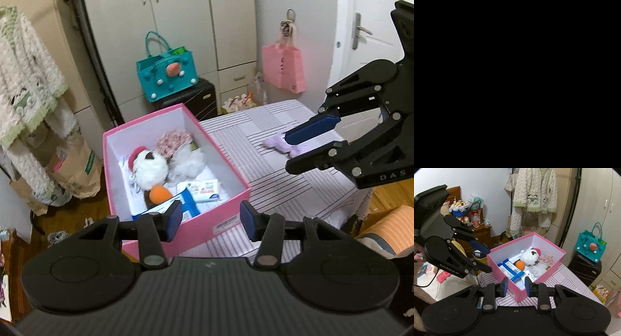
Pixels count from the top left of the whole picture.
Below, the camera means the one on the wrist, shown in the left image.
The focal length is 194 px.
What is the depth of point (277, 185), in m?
0.382
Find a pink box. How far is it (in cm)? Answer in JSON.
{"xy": [227, 201], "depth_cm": 25.0}
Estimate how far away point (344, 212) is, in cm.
31.8
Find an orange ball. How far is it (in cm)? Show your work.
Location: (159, 194)
Endpoints: (150, 201), (166, 188)
Apparent size = √((166 - 150)² + (201 - 188)²) = 21 px
True size ≈ 4.0 cm
Depth = focal length × true size / apparent size = 194 × 4.0 / 21 = 37.0 cm
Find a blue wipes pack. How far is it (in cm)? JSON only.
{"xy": [189, 204], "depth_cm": 32.9}
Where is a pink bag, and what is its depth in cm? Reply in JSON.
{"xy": [283, 67], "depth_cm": 97.4}
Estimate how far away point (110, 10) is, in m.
0.645
